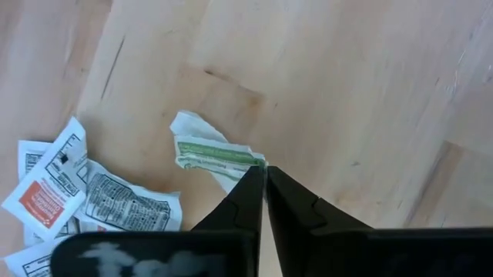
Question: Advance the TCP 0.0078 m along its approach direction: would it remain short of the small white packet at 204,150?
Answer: Yes.

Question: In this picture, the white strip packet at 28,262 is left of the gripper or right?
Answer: left

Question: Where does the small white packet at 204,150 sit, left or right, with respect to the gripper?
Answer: left

